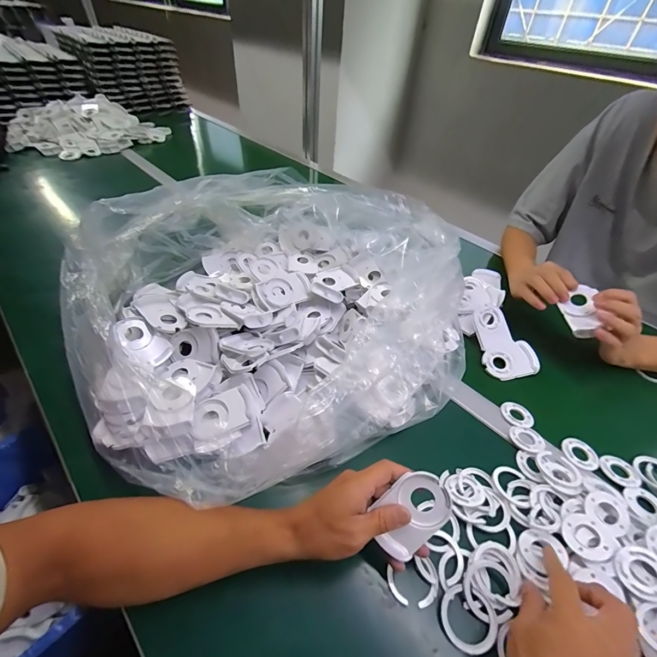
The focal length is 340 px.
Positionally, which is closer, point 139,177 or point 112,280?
point 112,280

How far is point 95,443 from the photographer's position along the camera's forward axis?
41.3 cm

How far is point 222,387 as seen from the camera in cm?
47.0

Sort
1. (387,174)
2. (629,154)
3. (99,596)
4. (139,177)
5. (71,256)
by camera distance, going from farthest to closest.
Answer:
(387,174), (139,177), (629,154), (71,256), (99,596)

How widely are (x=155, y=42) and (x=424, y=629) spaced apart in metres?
2.16

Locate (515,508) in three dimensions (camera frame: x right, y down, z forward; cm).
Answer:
(21.5, 20.7, 38.9)

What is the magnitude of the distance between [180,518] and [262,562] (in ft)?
0.29

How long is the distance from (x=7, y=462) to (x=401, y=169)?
2088 millimetres

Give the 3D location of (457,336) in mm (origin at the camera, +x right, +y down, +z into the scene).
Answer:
(190, 12, 501)

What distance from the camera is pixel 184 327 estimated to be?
1.733 ft

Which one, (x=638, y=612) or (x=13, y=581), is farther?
(x=638, y=612)

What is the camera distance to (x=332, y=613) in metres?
0.33

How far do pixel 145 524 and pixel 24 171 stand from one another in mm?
1214

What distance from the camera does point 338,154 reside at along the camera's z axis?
6.185 ft

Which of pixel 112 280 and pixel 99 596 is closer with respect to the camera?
pixel 99 596

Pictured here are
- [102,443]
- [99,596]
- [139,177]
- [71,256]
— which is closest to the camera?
[99,596]

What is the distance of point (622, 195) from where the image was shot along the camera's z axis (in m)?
0.64

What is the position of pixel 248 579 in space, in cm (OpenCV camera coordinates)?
(-8.0, 24.8, 33.5)

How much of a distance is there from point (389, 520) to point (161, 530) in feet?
0.71

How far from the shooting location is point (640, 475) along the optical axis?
0.43m

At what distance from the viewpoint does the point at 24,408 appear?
1.18 meters

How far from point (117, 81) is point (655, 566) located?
7.124 ft

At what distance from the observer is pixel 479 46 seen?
1.41m
